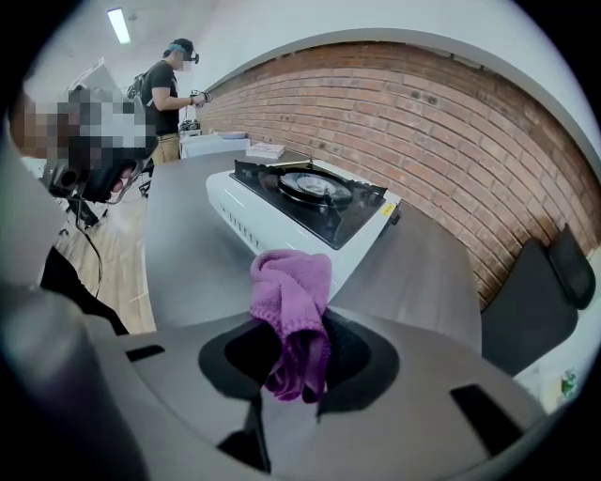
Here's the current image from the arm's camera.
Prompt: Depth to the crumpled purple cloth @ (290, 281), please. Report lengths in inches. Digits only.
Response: 3.8

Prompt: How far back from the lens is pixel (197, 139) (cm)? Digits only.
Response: 104.1

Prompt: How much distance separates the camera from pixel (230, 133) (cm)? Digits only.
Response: 108.1

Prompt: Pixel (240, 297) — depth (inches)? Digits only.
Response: 6.1

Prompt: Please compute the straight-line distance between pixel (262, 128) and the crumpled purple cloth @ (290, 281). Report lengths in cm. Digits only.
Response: 135.7

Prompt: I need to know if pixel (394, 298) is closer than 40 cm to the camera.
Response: yes

